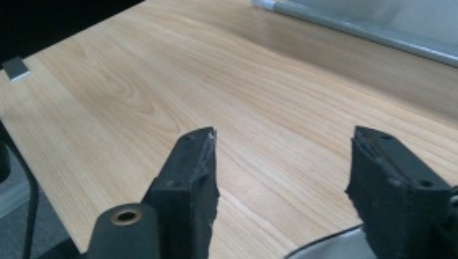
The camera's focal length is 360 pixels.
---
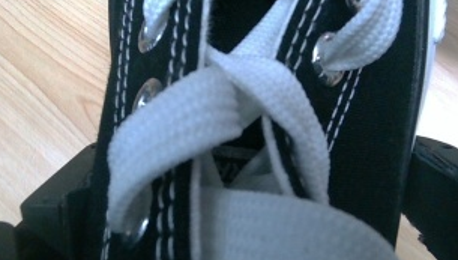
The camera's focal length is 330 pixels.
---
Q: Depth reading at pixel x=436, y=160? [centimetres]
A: 8
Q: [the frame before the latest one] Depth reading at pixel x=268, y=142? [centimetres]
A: 25
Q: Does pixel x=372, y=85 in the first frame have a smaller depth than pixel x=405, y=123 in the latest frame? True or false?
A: False
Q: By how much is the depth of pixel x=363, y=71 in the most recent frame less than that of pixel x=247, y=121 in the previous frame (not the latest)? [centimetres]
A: 20
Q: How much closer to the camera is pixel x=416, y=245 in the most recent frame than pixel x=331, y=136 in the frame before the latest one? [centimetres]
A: 10
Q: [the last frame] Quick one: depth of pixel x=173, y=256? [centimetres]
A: 5
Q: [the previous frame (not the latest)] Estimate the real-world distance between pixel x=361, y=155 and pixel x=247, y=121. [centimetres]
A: 18
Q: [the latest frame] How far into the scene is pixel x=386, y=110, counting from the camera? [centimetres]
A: 7
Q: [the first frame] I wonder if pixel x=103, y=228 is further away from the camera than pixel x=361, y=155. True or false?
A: False
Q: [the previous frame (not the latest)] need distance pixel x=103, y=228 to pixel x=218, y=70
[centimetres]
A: 27
